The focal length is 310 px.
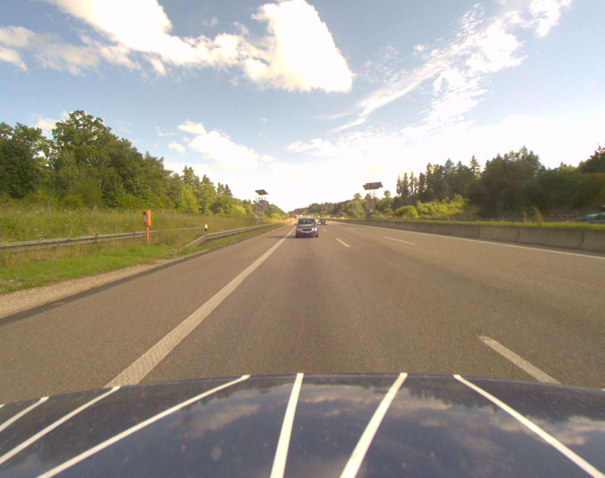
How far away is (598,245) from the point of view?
11.2 meters

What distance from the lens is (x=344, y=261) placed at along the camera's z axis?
11249 millimetres

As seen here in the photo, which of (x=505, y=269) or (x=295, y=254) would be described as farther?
(x=295, y=254)

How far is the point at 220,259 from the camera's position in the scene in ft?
42.8

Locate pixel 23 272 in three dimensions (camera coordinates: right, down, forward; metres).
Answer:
(-7.69, 0.91, 8.46)

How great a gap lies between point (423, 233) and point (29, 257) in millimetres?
24801

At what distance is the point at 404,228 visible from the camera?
3302cm

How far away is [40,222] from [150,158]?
70.3 metres

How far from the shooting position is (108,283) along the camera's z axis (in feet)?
27.7

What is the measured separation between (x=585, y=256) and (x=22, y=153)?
56.8 metres

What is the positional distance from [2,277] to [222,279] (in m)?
5.36

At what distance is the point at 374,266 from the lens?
1038 centimetres

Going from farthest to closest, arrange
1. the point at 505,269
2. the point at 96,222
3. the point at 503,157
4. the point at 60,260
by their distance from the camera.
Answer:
the point at 503,157, the point at 96,222, the point at 60,260, the point at 505,269

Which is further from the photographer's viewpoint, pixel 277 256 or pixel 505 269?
pixel 277 256

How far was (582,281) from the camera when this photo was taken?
714 centimetres

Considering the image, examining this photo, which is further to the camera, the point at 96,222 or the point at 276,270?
the point at 96,222

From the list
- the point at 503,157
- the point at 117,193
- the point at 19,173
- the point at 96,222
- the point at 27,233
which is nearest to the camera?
the point at 27,233

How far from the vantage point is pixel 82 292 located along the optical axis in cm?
745

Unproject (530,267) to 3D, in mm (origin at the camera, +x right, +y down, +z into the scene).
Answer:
(6786, 812, 9199)

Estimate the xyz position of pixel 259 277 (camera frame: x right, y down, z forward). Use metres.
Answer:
(-1.25, 1.07, 8.83)

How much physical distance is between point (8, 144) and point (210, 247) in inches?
1638

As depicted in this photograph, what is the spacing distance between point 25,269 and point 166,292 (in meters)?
4.93

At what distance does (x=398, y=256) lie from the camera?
12.3 metres
